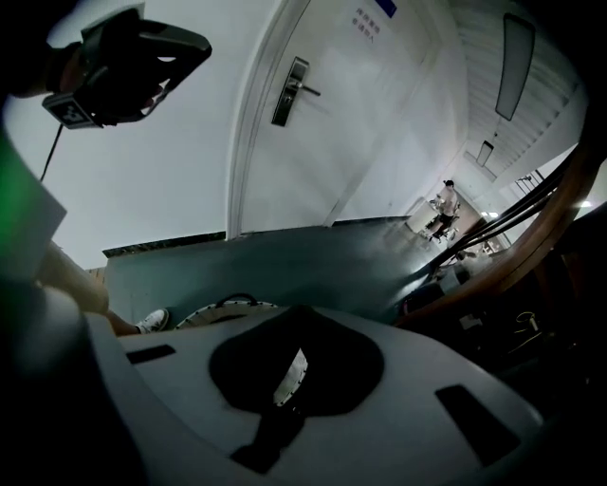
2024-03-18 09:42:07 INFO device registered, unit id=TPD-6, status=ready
Query: What's nearer the camera in this picture, the white door at (313, 103) or pixel (335, 294)? Tell me briefly.
Result: Closer: the white door at (313, 103)
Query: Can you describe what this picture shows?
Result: A tilted fisheye view of an indoor corridor with a closed white door, a person standing farther down the hall, and parts of a gripper and a black handheld device close to the camera.
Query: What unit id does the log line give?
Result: The unit id in the log line is TPD-6.
Query: Which object lies further away from the lens, pixel (289, 268) or pixel (255, 289)? Tell me briefly.
Result: pixel (289, 268)
Query: Which is at a greater distance from the camera, pixel (261, 141) or pixel (391, 302)? Tell me briefly.
Result: Pixel (391, 302) is the more distant one.
Query: Find the distance between the white door at (313, 103) and pixel (335, 294). In inches, please. A rough figure will do. Tell me briefly.
Result: 51 in or so.
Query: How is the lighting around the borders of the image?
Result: Very dark, with heavy shadow
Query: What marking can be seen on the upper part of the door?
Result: There are rows of small reddish characters on it, near a blue patch.
